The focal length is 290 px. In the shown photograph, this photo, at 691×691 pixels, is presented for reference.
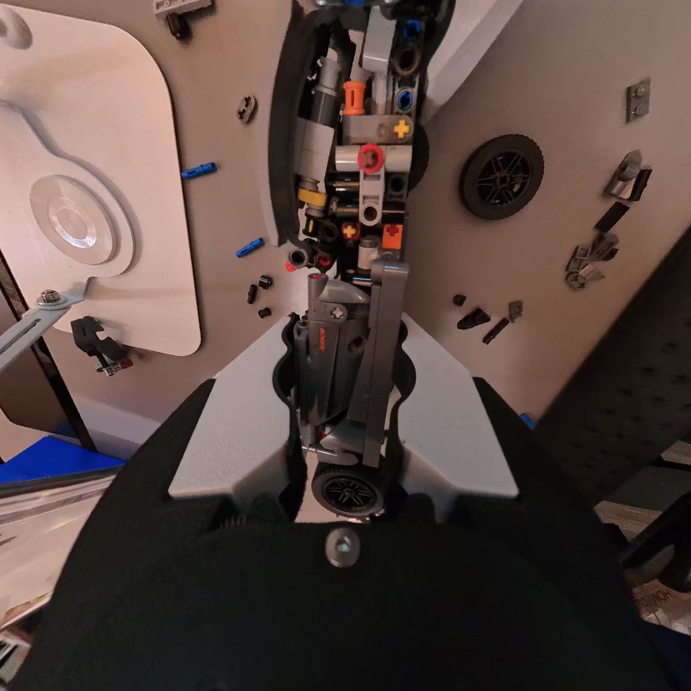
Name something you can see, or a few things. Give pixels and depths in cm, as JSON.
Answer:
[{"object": "mounted wheel", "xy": [349, 491], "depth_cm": 15.7}, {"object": "bench", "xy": [224, 209], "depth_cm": 20.8}, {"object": "blue pins", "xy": [199, 171], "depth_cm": 19.2}, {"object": "spare wheel", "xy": [501, 175], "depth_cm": 16.4}, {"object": "half-built lego car", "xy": [347, 261], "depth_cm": 12.1}]

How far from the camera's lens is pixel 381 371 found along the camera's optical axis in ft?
0.370

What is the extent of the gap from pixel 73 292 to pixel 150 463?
27.8 centimetres

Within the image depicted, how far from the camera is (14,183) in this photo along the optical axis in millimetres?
212

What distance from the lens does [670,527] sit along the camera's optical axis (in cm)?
23.6

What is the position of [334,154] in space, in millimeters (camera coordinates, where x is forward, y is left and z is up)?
(103, 4, 68)

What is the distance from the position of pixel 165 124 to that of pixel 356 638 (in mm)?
256

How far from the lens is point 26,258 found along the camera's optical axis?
24.6cm

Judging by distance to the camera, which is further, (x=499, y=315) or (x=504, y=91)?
(x=499, y=315)

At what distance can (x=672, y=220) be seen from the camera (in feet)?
0.579

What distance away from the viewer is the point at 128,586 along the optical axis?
0.048 m

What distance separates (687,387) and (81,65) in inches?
17.78

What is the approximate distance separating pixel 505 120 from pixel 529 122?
13mm

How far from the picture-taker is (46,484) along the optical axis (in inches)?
4.31

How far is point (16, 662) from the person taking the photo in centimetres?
149.8

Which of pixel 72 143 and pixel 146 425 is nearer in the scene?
pixel 72 143

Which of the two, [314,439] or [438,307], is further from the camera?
[438,307]

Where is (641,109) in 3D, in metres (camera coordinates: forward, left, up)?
(0.150, -0.153, 0.122)
